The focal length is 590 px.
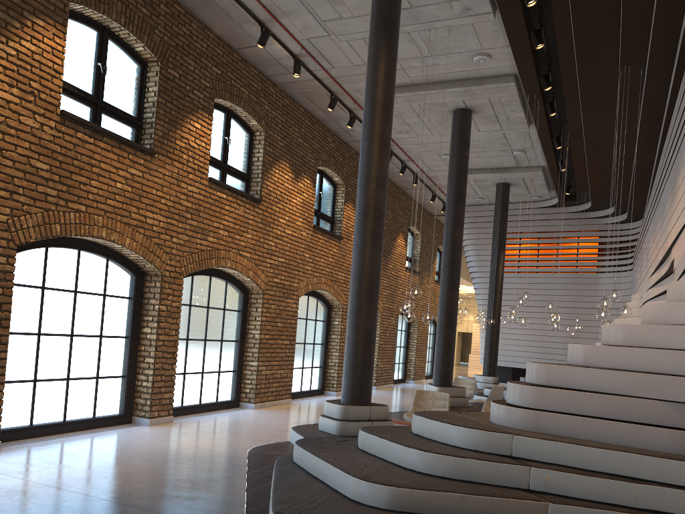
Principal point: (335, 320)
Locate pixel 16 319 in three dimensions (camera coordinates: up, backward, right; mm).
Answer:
(15, -6905, -3738)

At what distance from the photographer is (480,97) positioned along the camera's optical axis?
1067 centimetres

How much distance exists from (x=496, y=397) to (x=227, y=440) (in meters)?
6.06

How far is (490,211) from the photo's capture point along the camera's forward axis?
19.2 meters

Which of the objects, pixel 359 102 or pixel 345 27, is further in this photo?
pixel 359 102

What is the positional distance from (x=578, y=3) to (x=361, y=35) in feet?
10.1

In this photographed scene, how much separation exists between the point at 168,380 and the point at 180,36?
5059mm

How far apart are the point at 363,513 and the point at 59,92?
5.94m

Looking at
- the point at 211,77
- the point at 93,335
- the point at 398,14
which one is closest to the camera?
the point at 398,14

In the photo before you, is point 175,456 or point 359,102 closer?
point 175,456

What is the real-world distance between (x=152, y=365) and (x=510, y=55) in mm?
7317

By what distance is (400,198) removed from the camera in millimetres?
18163

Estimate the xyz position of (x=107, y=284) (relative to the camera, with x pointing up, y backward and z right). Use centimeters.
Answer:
(50, -814, -315)

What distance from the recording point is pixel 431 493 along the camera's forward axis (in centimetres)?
396

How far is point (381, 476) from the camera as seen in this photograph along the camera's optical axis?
4.24m

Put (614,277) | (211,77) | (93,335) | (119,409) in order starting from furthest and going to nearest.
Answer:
1. (614,277)
2. (211,77)
3. (119,409)
4. (93,335)

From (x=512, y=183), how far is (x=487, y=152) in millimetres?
2394

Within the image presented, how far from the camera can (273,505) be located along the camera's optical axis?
12.9ft

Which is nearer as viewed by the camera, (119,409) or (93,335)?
(93,335)

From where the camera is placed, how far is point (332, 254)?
13928 mm

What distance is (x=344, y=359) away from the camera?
723cm

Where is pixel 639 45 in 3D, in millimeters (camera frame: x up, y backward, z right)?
(3584, -7673, 3949)

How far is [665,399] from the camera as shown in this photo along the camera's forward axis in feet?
13.4
